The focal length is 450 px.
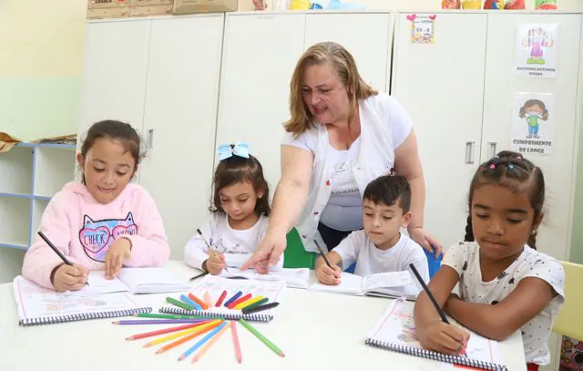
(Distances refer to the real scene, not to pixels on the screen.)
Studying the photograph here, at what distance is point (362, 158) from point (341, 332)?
0.87 meters

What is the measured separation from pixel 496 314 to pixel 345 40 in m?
2.31

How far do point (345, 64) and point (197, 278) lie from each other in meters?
0.86

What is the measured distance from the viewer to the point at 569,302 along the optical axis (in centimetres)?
117

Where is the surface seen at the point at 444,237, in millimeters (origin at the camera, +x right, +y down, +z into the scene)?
(927, 315, 2729)

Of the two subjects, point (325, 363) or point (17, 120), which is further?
point (17, 120)

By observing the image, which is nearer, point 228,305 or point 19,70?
point 228,305

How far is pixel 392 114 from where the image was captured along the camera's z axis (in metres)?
1.63

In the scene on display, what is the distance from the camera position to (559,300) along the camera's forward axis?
0.90 meters

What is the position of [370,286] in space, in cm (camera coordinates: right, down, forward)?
(19, 25, 110)

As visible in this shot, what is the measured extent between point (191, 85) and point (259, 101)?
1.66ft

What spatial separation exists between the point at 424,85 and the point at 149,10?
1.96m

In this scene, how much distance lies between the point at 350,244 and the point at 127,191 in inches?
29.6

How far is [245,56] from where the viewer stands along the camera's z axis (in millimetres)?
2980

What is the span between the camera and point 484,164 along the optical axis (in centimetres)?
101

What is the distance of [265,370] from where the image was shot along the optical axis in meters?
0.64

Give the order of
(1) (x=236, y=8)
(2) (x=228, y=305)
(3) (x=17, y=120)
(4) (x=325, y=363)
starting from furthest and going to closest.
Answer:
(3) (x=17, y=120), (1) (x=236, y=8), (2) (x=228, y=305), (4) (x=325, y=363)

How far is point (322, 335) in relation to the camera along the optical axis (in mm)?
790

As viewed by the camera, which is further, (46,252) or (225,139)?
(225,139)

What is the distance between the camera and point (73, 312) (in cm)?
82

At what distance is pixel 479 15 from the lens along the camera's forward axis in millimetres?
2682

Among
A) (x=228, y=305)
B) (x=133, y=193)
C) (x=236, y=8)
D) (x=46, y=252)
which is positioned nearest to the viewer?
(x=228, y=305)

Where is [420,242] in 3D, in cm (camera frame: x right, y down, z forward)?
(48, 21, 167)
